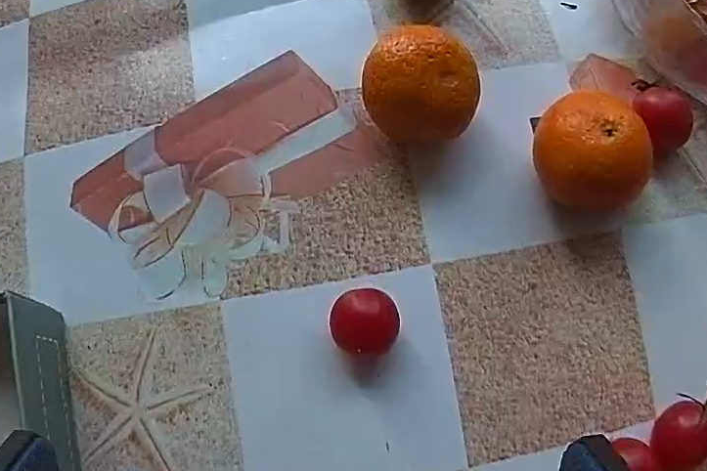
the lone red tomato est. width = 20 millimeters
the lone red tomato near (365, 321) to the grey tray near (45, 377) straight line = 95 millimeters
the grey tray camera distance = 164 millimeters
